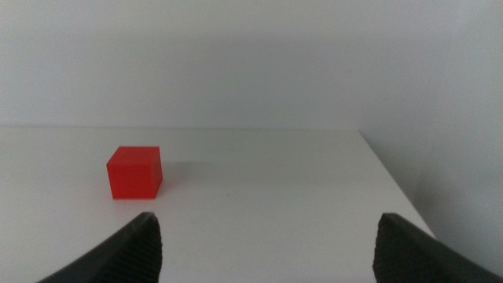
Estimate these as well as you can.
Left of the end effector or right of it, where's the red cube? left
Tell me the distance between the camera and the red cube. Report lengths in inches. 16.9 inches
